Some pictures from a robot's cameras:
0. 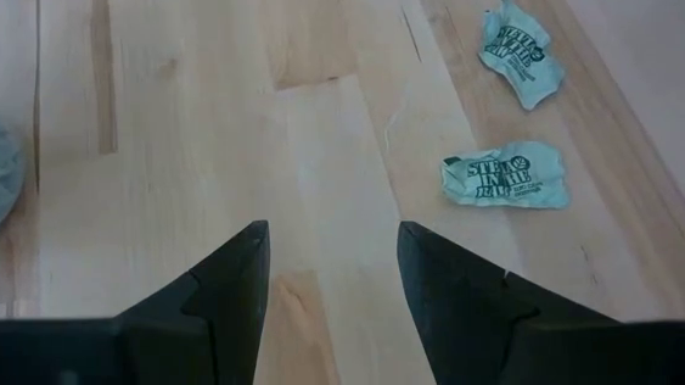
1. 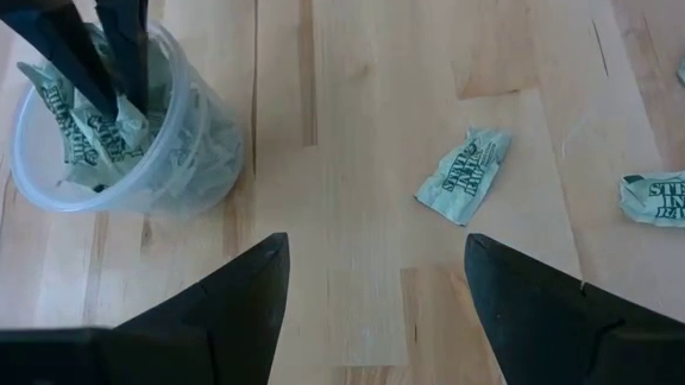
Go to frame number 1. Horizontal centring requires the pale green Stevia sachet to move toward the left.
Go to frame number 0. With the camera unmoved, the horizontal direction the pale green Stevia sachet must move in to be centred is left.
